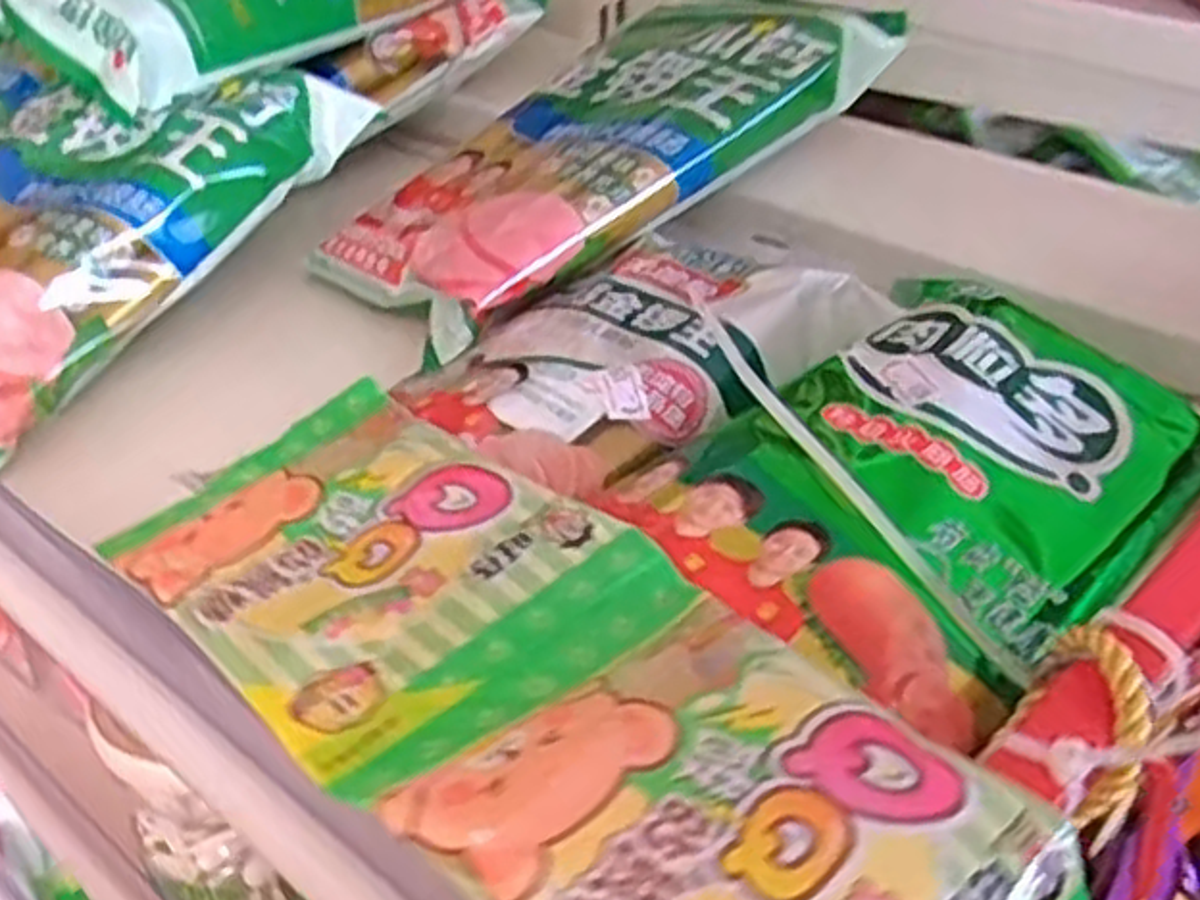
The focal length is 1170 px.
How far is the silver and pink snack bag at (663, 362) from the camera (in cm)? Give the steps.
Edges: (393, 393), (899, 311)
Actual size ~ 15.7 cm
Size in pixels = sqrt((899 - 393)**2 + (393 - 311)**2) = 513 px
Depth = focal length * actual size / size in pixels = 1170 * 15.7 / 513 = 35.8 cm
